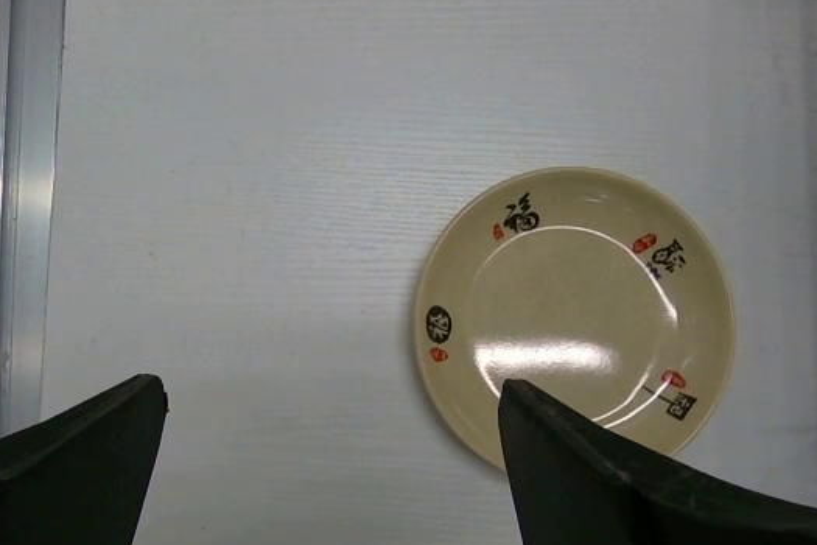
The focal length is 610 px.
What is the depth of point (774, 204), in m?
0.30
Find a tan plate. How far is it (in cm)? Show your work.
Position in the image: (570, 282)
Endpoints: (414, 325), (731, 302)
Size in the image = sqrt((731 - 414)^2 + (325 - 302)^2) = 318 px
Physical size: about 15.1 cm
Depth = focal length * physical size / size in the image = 610 * 15.1 / 318 = 29.0 cm
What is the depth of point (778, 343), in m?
0.30
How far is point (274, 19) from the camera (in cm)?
31.6
